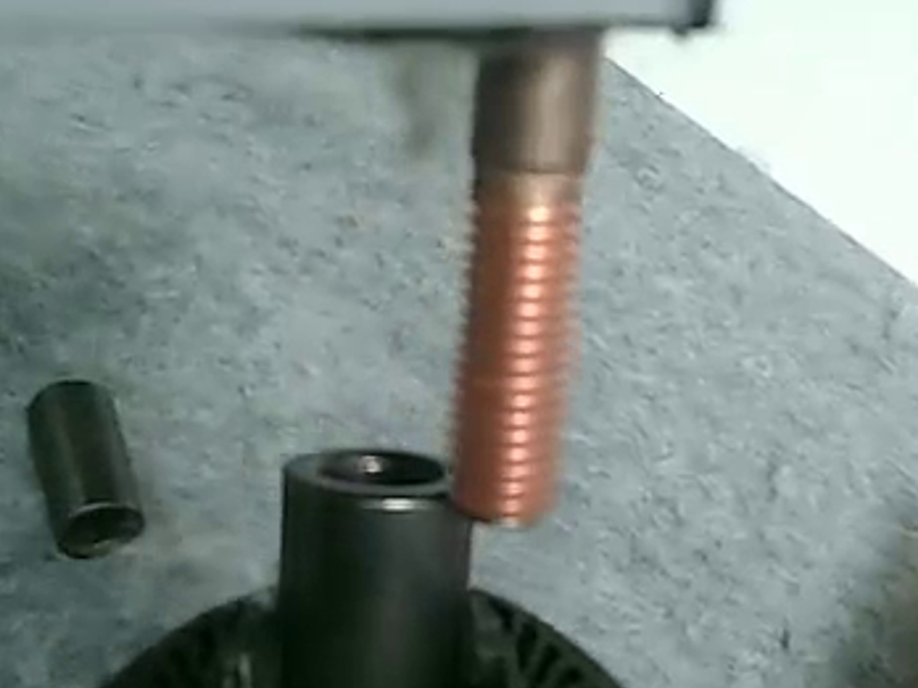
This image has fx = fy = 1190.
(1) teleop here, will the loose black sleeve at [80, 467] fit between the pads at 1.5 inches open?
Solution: Yes
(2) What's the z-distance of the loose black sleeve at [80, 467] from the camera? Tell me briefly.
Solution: Looks like 9 inches.
